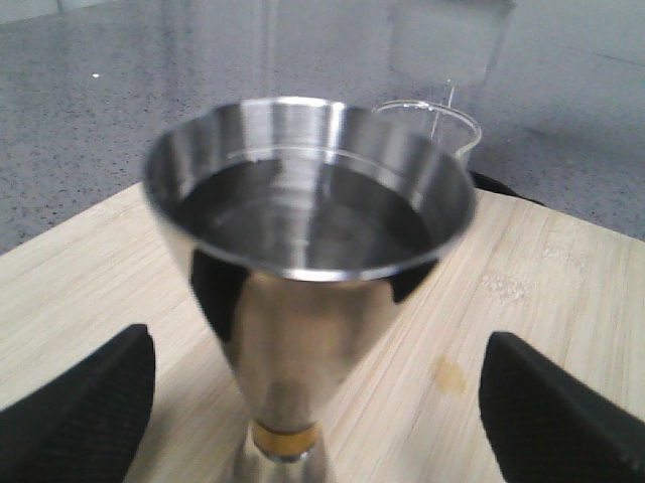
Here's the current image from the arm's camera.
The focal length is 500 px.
camera range to pixel <449, 325>: 21 cm
pixel <600, 455> depth value: 7 cm
estimated depth of pixel <11, 371>: 17 cm
